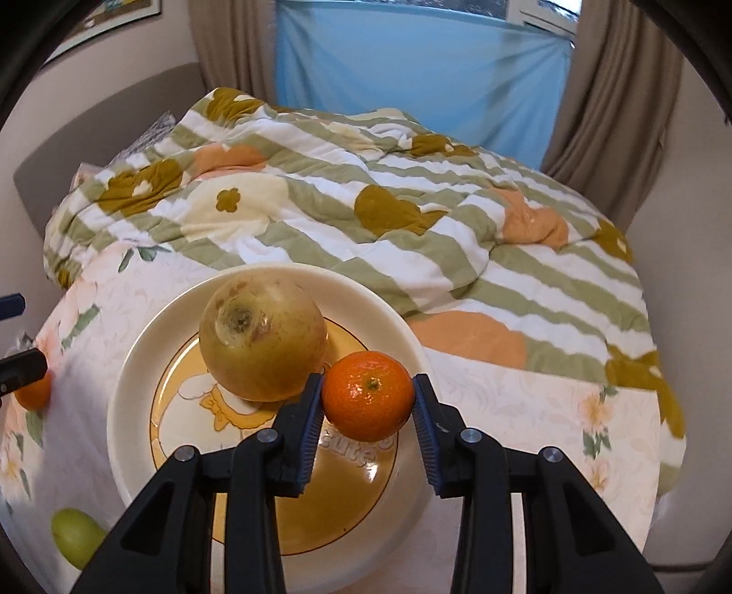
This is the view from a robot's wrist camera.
how wide would u say the tangerine is
3.4cm
Can you tell me whether the tangerine or the big yellow-brown pear is closer to the camera?
the tangerine
From the camera, how far is the cream plate?
13.2cm
